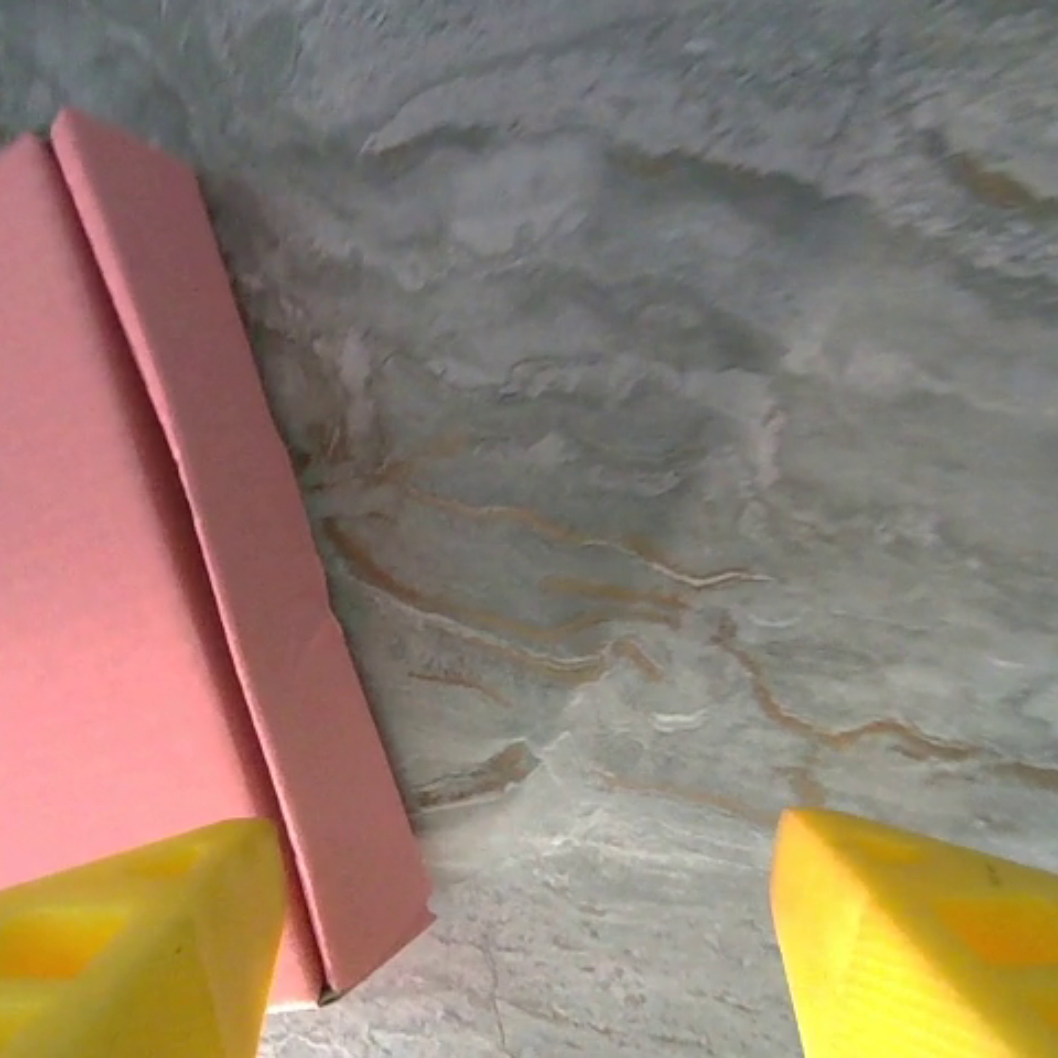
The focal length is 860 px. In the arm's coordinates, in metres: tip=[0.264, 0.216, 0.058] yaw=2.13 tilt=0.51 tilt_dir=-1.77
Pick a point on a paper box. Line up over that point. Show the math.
Paper box: at (82, 660)
Where the gripper would land: (630, 732)
Gap right in the image ≈ -0.074 m
Gap up in the image ≈ 0.014 m
Image right, in the arm's axes = (cos(yaw), sin(yaw)) = (cos(2.13), sin(2.13)) = (-0.531, 0.848)
Image up, in the arm's axes = (-sin(yaw), cos(yaw)) = (-0.848, -0.531)
Move = gap right × image right + gap up × image up = -0.074 × (-0.531, 0.848) + 0.014 × (-0.848, -0.531) = (0.027, -0.070) m
New position = tip + move = (0.264, 0.216) + (0.027, -0.070) = (0.291, 0.146) m
Length of the move = √(0.027² + (-0.070)²) = 0.075 m
Lined up before the move (within 0.02 m)? 0.075 ≥ 0.02, so no
